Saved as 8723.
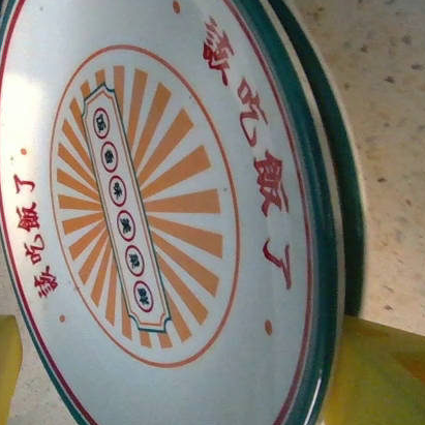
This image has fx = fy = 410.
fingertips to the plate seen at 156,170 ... 3 in
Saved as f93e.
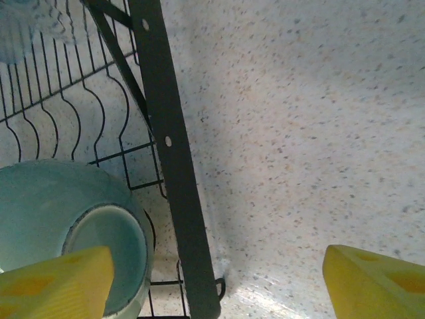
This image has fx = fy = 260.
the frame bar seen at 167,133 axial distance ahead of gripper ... 5 in
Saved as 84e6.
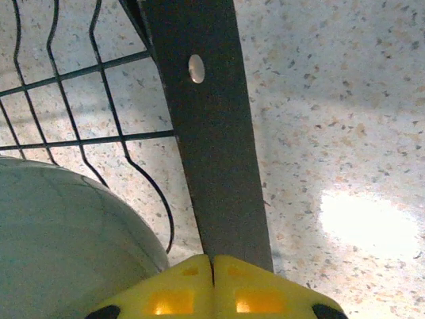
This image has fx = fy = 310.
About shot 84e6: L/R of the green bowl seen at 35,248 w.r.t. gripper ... Left
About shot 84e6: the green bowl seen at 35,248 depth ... 3 in
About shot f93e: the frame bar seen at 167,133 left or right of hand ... Left
